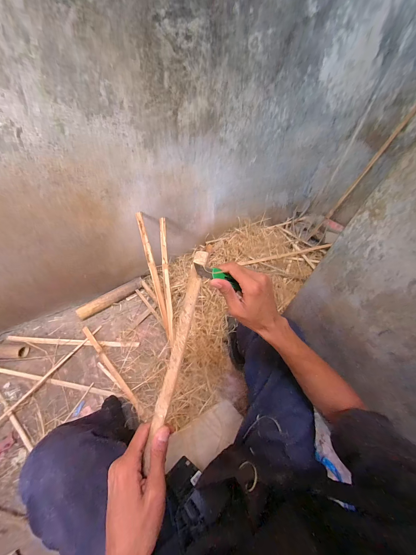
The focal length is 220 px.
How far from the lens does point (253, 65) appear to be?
693 millimetres

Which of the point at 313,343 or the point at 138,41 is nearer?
the point at 138,41

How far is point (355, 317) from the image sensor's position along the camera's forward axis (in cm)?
56.5

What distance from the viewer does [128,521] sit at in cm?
24.3

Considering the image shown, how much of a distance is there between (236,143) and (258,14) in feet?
1.076

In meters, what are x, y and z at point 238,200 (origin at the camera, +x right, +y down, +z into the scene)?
(0.154, -0.390, 1.105)

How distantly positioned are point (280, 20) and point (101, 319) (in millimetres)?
1295

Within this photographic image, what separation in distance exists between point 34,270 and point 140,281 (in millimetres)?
437

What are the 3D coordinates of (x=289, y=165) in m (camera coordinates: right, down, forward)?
(0.412, -0.565, 1.103)

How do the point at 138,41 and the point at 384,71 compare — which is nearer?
the point at 138,41

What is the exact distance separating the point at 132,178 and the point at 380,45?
1.123 metres

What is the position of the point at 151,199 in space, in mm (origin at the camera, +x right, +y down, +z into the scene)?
(-227, -310, 872)

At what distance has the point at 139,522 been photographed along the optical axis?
0.792 feet

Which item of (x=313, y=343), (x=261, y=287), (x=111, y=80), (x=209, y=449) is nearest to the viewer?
(x=261, y=287)

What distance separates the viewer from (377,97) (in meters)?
1.031

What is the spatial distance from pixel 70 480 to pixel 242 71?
3.586 ft

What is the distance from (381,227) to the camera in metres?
0.430

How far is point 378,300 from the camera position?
486 millimetres

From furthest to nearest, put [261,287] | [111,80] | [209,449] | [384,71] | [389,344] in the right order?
[384,71] → [209,449] → [111,80] → [389,344] → [261,287]

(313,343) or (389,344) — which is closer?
(389,344)

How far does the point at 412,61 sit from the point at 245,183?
2.667 feet

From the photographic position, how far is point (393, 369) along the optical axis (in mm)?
523

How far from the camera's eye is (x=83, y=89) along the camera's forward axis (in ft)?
1.806
